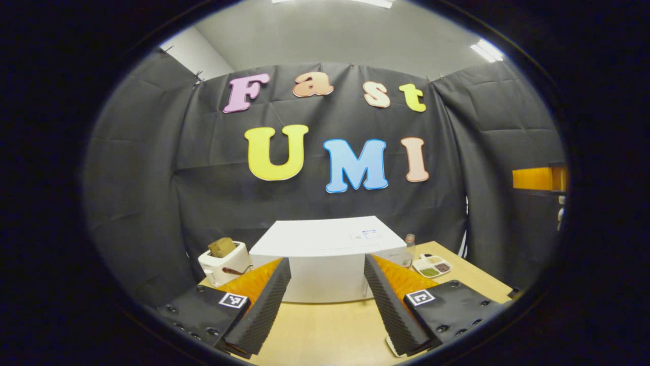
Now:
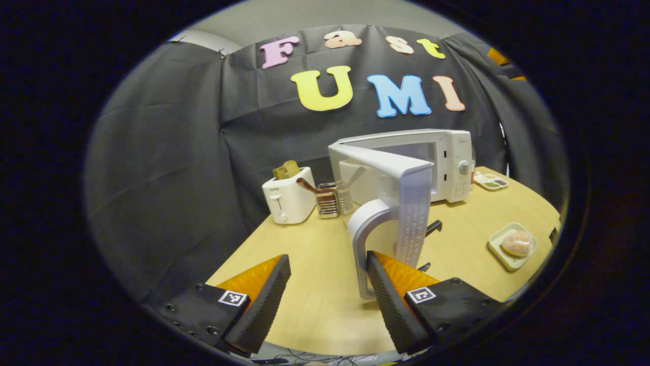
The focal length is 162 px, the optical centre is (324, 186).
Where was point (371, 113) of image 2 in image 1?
[320, 187]
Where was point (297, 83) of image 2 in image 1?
[249, 141]
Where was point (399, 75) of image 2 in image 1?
[362, 139]
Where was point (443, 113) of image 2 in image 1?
[402, 185]
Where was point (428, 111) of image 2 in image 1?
[385, 184]
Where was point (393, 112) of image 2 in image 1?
[344, 187]
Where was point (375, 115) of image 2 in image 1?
[324, 190]
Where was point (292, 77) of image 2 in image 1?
[246, 133]
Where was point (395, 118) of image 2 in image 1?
[345, 193]
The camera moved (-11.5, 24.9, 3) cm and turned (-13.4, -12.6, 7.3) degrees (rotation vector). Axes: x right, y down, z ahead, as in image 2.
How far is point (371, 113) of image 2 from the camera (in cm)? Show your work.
In image 1: (320, 187)
Lens distortion: too large to triangulate
Depth ≈ 77.8 cm
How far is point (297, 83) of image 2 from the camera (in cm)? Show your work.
In image 1: (249, 141)
Lens distortion: too large to triangulate
Depth ≈ 74.3 cm
